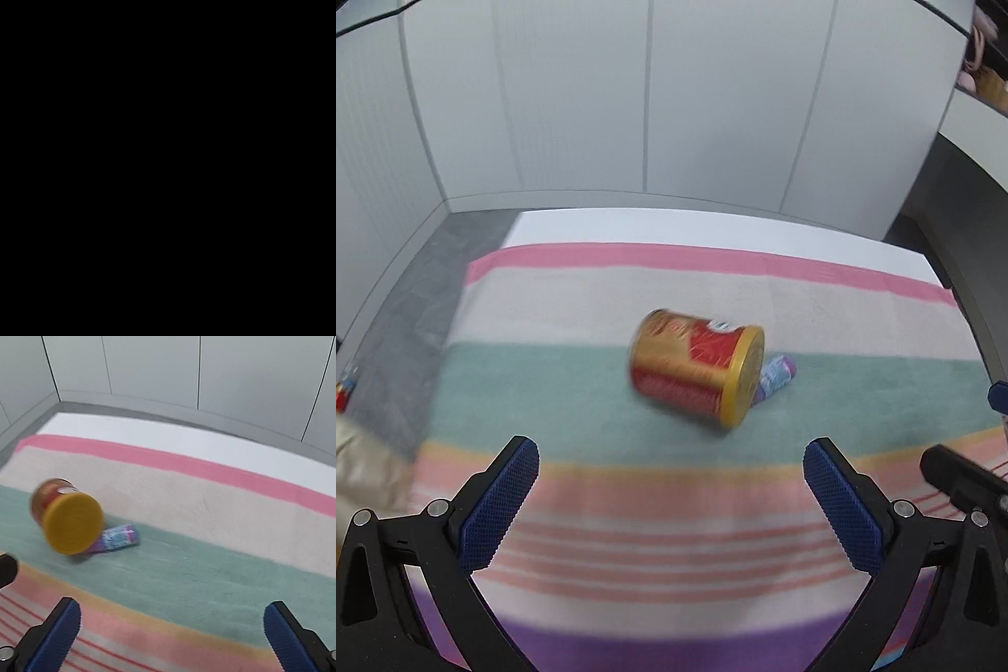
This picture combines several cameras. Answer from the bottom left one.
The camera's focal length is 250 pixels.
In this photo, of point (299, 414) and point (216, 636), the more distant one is point (299, 414).
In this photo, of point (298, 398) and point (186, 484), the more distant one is point (298, 398).
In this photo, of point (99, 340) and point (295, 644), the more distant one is point (99, 340).
